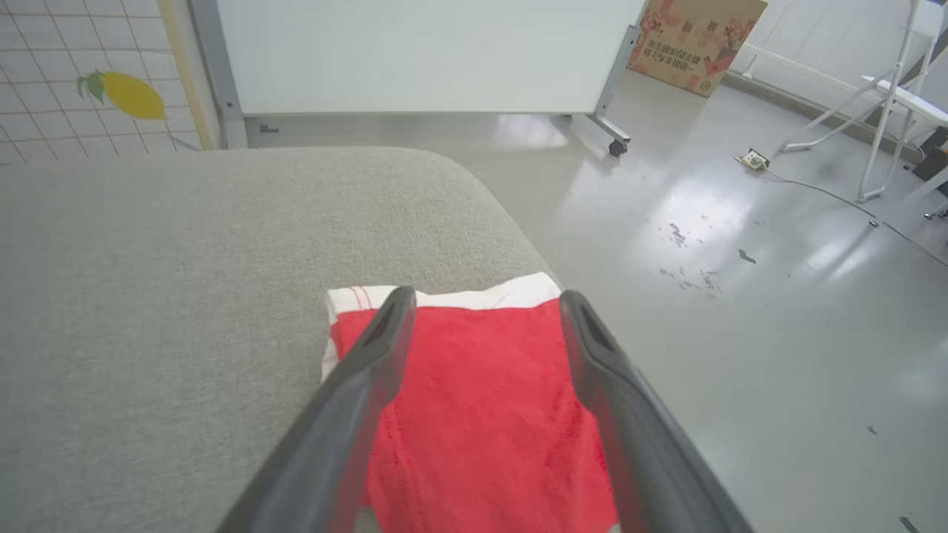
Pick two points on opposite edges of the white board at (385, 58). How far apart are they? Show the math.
Actual span ≈ 105.2 cm
Edge pixels: (229, 58), (615, 58)
Span in the image = 615 - 229 = 386 px
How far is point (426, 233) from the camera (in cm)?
31.0
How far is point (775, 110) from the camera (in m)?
2.05
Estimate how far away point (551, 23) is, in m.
0.98
